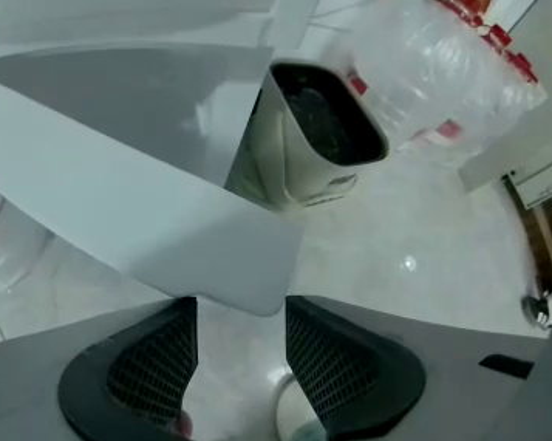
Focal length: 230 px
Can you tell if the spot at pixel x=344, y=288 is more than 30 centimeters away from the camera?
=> yep
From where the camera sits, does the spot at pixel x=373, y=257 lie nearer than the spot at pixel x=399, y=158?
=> yep
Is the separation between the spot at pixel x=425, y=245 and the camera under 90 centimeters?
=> yep
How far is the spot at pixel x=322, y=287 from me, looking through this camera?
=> That's 52.8 centimeters.
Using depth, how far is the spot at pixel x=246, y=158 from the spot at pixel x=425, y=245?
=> 60.3 centimeters or so.
